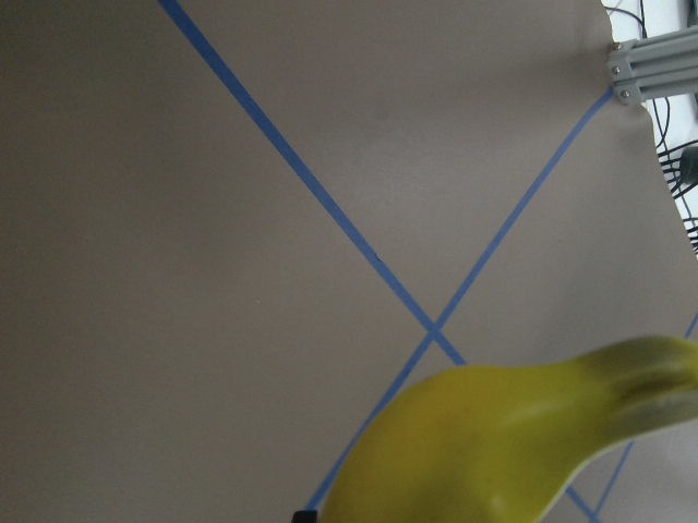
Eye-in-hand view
Q: Need to know if point (110, 414) is further from the camera than point (683, 356). Yes or no?
A: yes
Q: Need to know if point (310, 75) is further from the camera than point (495, 116). Yes or no?
A: no
Q: Need to know if point (140, 33) is further from the camera than point (605, 269). Yes or no?
A: no
